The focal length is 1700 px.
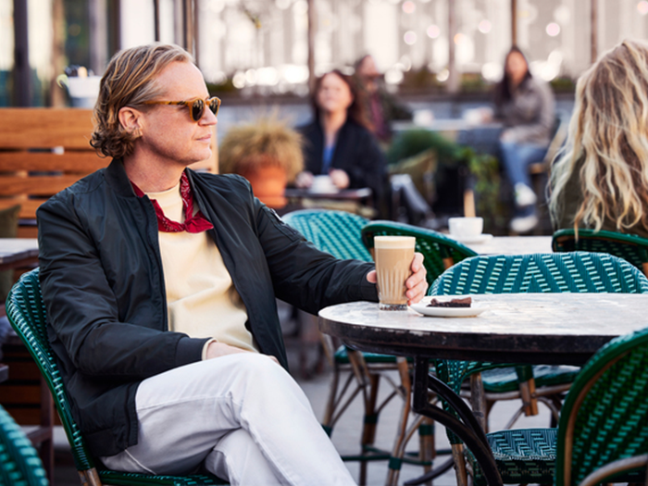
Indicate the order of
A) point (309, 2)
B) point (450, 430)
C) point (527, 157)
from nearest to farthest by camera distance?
point (450, 430) → point (527, 157) → point (309, 2)

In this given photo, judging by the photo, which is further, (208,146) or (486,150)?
(486,150)

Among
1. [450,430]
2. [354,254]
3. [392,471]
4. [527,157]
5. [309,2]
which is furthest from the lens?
[309,2]

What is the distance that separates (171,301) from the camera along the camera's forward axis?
358 centimetres

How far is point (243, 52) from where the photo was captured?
887 inches

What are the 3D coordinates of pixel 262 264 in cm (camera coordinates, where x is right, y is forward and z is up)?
(-14, 382, -5)

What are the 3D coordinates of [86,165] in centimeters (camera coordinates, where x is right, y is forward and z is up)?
(-106, 757, 35)

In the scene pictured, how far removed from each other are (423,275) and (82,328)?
0.65 meters

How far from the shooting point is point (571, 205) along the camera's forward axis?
18.3ft

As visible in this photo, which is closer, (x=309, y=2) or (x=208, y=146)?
(x=208, y=146)

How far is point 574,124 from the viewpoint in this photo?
18.4 ft

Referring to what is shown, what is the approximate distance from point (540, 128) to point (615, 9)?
594 centimetres

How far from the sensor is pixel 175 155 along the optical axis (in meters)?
3.73

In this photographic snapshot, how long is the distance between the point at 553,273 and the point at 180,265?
825 mm

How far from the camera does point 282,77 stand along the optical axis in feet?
75.9

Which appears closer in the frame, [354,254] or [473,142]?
[354,254]

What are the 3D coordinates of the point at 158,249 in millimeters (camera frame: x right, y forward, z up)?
(-337, 3475, -13)

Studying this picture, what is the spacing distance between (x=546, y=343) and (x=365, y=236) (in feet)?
8.80

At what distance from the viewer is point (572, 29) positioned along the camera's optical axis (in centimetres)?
2356

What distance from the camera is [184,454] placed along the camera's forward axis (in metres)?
3.10

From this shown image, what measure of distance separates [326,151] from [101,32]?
12.5ft

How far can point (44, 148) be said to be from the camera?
7754 millimetres

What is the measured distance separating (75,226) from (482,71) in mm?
20287
